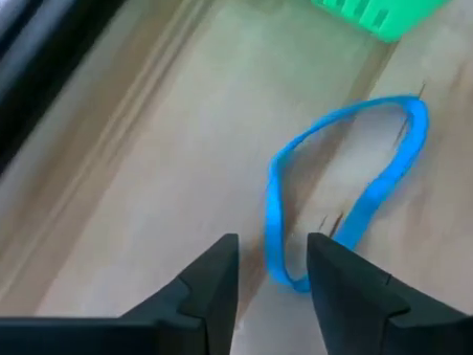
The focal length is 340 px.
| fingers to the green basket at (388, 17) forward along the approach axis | 1.8 centimetres |
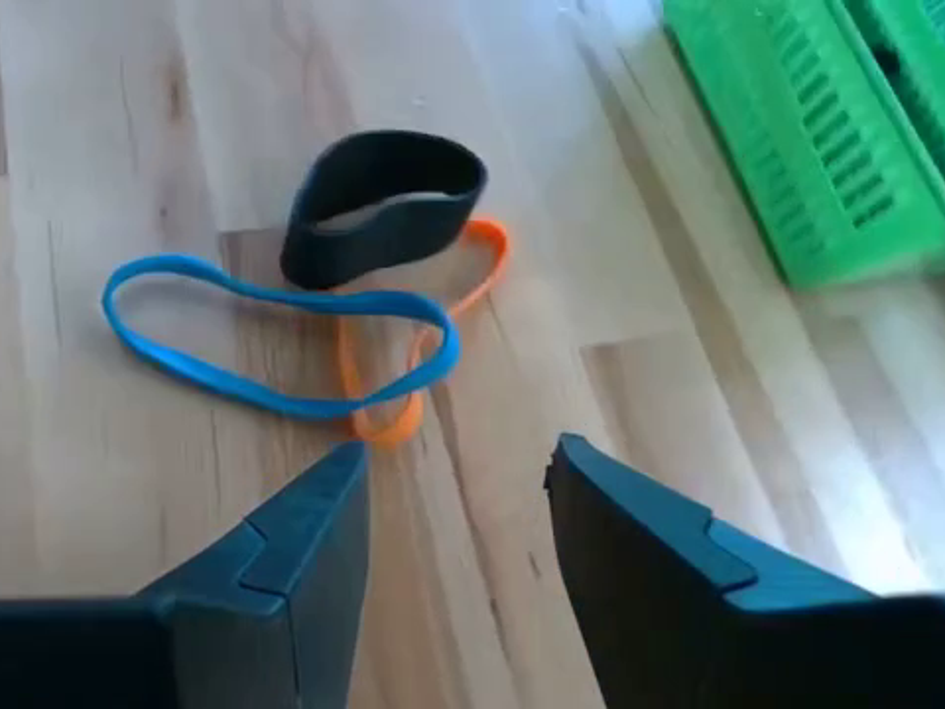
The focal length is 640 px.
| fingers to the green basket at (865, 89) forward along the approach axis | 9.1 centimetres |
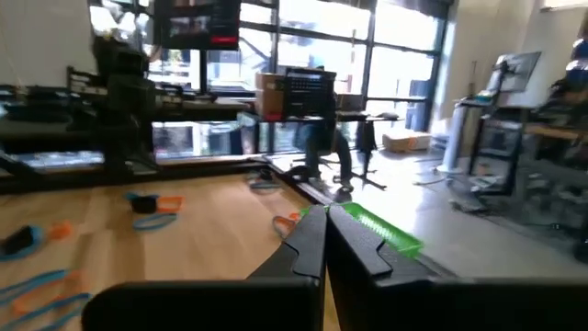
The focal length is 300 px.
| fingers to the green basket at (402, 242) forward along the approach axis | 25.0 centimetres |
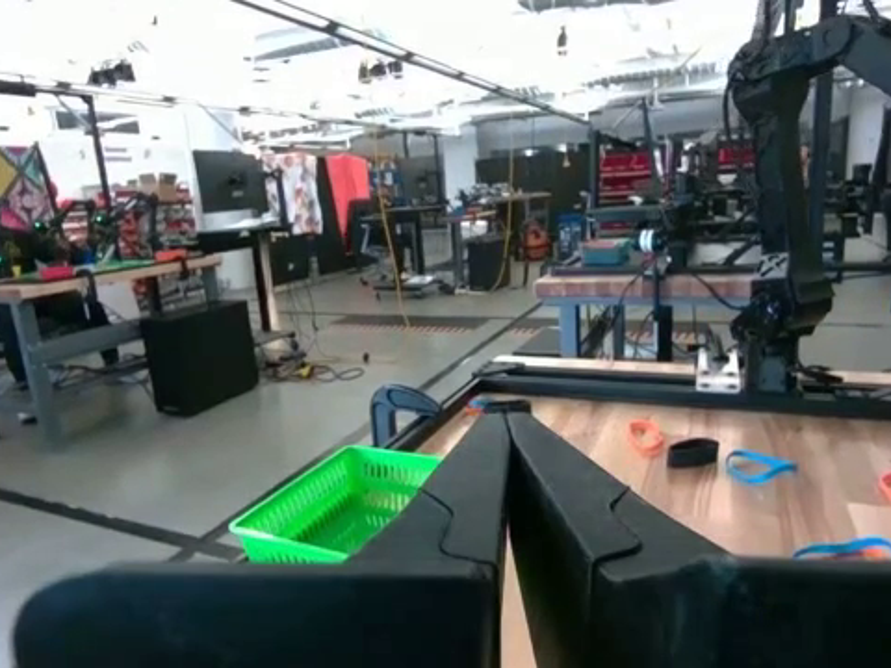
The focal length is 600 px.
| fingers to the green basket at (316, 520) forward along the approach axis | 31.8 centimetres |
